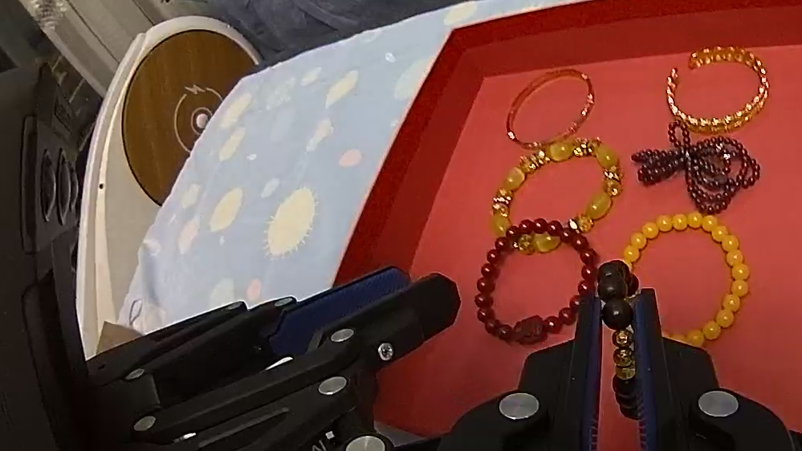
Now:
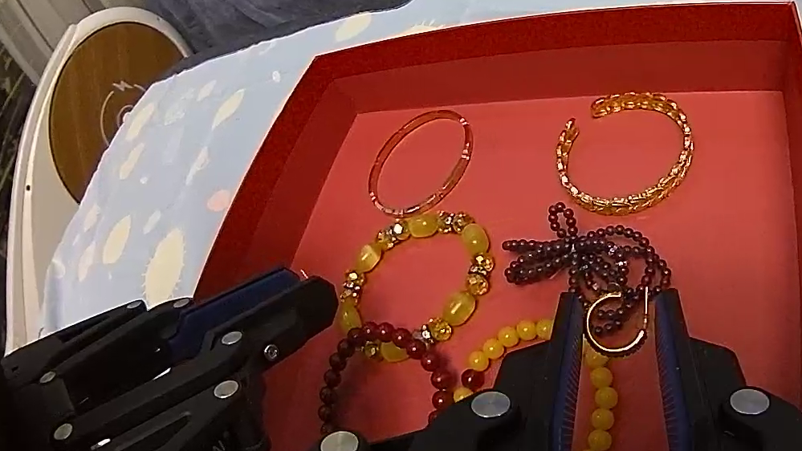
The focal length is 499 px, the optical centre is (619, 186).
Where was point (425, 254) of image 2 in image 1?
[563, 172]
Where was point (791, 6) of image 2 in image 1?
out of view
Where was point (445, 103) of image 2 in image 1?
[564, 64]
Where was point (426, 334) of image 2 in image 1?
[573, 225]
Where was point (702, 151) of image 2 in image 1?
[774, 87]
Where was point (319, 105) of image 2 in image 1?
[457, 68]
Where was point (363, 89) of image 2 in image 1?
[493, 55]
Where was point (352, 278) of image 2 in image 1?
[503, 194]
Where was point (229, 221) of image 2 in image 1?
[391, 154]
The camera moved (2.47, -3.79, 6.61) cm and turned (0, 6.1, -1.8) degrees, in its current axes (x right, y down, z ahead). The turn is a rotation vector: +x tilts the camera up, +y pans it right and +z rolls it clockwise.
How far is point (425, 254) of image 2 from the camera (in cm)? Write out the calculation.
Same point in image 1: (563, 172)
Lens distortion: too large to triangulate
Estimated depth ~ 20.0 cm
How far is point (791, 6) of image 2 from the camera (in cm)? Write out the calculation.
Same point in image 1: out of view, so can't triangulate
Estimated depth ~ 17.4 cm
